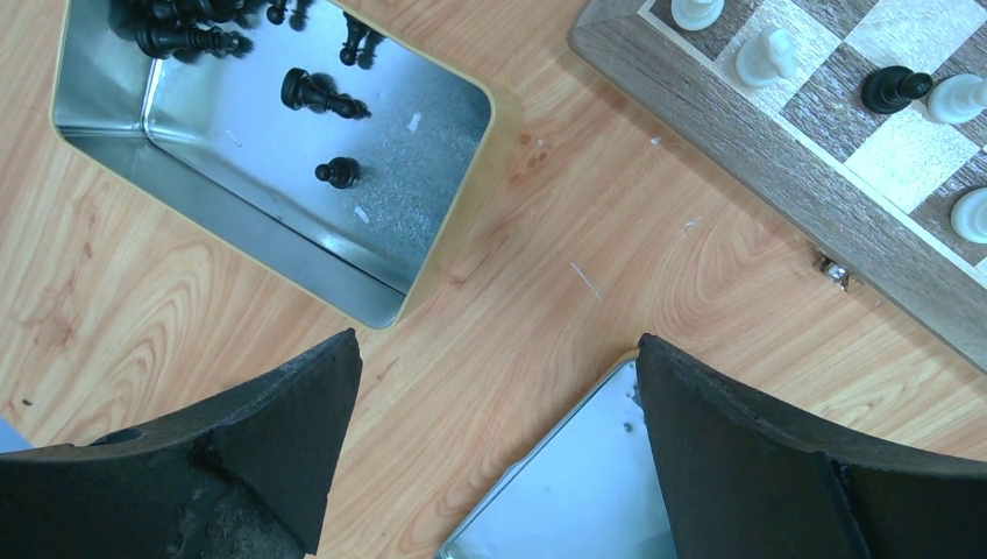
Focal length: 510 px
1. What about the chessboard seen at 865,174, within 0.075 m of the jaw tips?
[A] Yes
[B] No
B
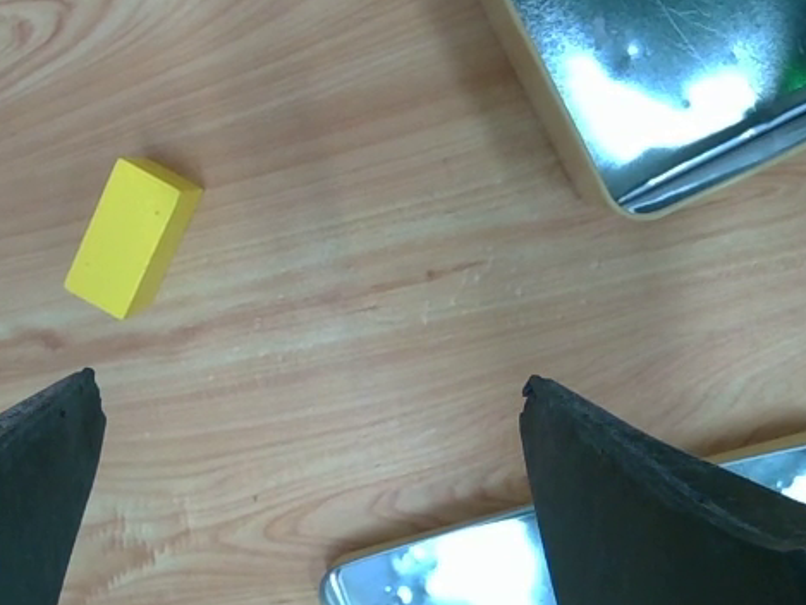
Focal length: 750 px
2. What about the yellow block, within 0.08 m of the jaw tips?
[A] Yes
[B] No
B
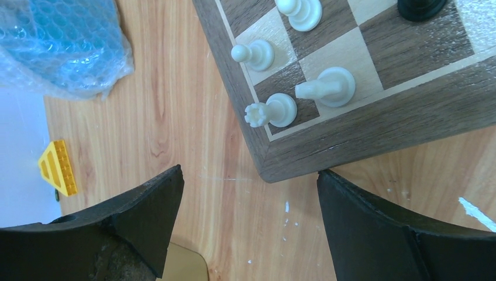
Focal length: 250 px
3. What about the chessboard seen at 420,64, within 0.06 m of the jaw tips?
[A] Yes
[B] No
B
